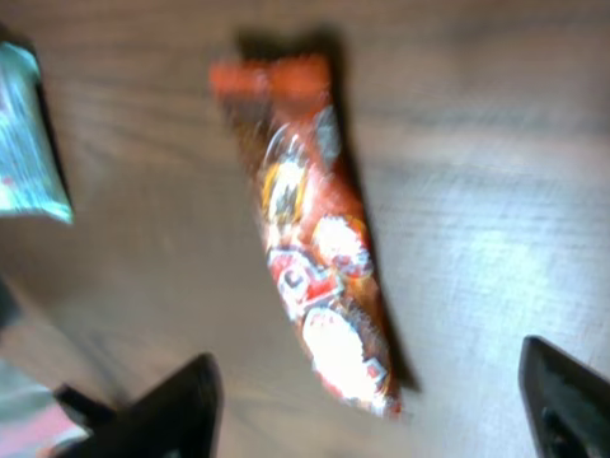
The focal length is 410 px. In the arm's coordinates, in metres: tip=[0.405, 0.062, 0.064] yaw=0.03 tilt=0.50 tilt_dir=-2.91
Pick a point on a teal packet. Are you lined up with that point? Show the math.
Teal packet: at (6, 176)
Where the gripper would land: (453, 233)
Error right in the image ≈ -0.273 m
Error up in the image ≈ -0.022 m, after correcting for the viewing angle (in raw pixels, the point is above the landing spot)
Image right, in the arm's axes = (cos(yaw), sin(yaw)) = (cos(0.03), sin(0.03)) = (1.000, 0.030)
Image up, in the arm's axes = (-sin(yaw), cos(yaw)) = (-0.030, 1.000)
Move = error right × image right + error up × image up = -0.273 × (1.000, 0.030) + (-0.022) × (-0.030, 1.000) = (-0.272, -0.030) m
Goal = tip + move = (0.405, 0.062) + (-0.272, -0.030) = (0.133, 0.032) m
Distance to move = √((-0.272)² + (-0.030)²) = 0.274 m
Lined up (within 0.02 m)? 0.274 ≥ 0.02, so no
